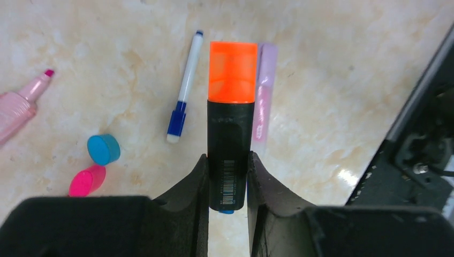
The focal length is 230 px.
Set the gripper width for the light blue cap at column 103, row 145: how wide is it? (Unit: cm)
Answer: 2.5
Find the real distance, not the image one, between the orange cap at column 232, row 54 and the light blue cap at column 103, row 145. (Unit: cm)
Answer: 13.3
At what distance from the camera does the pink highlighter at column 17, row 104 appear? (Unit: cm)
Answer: 18.8
